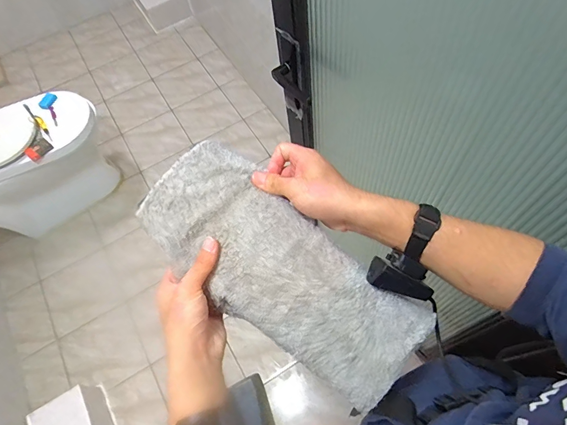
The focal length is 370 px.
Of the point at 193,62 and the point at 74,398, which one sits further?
the point at 193,62

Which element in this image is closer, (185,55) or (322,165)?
(322,165)

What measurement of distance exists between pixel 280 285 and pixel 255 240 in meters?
0.058

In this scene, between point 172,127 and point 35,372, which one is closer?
point 35,372

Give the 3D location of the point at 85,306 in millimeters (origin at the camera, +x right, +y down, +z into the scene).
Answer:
(-855, 408, 1619)

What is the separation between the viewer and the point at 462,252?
0.377 meters

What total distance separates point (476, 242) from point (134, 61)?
2467 millimetres

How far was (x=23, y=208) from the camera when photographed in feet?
5.277

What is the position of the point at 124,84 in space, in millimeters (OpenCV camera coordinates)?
(-947, -763, 2259)

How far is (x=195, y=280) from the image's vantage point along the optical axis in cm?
39.3

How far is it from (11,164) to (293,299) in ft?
5.027

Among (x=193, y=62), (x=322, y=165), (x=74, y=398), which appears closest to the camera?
(x=322, y=165)

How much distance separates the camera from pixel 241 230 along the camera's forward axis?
42.3 cm

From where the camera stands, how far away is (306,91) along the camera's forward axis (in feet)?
2.450

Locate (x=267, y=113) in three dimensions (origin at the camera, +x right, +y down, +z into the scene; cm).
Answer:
(-8.5, -53.4, 200.7)

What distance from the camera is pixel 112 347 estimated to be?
60.95 inches

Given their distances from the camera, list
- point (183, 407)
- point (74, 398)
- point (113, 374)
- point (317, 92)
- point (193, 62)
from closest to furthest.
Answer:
point (183, 407)
point (317, 92)
point (74, 398)
point (113, 374)
point (193, 62)

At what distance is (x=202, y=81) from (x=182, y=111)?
236 millimetres

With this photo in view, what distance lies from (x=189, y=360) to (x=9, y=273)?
5.651 ft

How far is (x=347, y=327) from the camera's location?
0.398 metres

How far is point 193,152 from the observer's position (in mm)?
442

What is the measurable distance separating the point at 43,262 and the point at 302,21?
1632mm

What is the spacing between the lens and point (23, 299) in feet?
5.340
